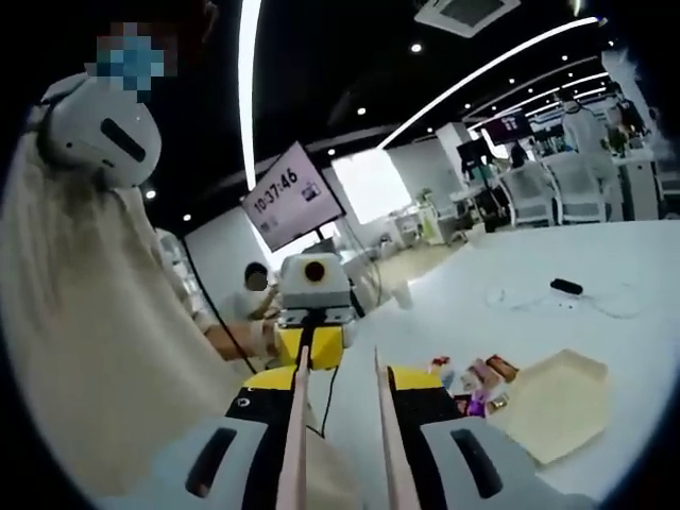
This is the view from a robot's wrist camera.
- Give me the range from the camera to the point at 299,78. Measure in feet.
- 6.7 ft
- How far is the point at 396,139 beyond the point at 209,243 as seen from the camera, in feet?
- 3.7 ft
- Say the depth of the point at 466,145. Measure in feet.
- 10.3 ft
- Measure how far the point at 363,408 and the point at 439,250 are from each other. Measure in feet.
- 12.1 ft
- Which is nearer in depth, the point at 363,408 or the point at 439,250?
- the point at 363,408
- Estimate the camera's range to the point at 240,283. Measure in feet.
- 13.6 ft
